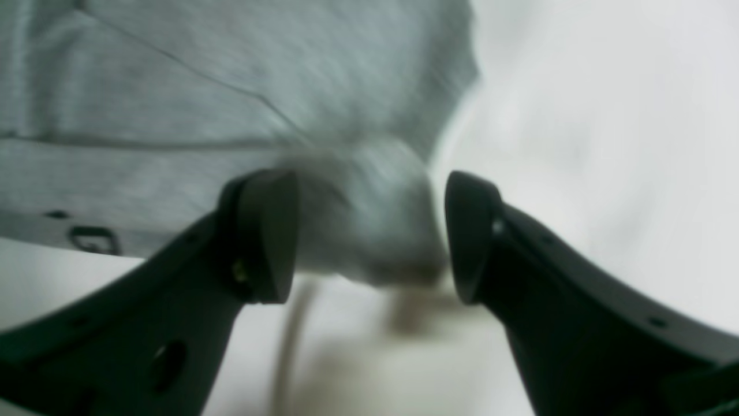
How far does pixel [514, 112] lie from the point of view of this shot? Looks like 163 millimeters.
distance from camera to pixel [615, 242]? About 160 millimeters from the camera.
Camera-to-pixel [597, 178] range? Looks like 160 millimeters.
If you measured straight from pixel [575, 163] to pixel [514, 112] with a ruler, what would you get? approx 40 millimeters
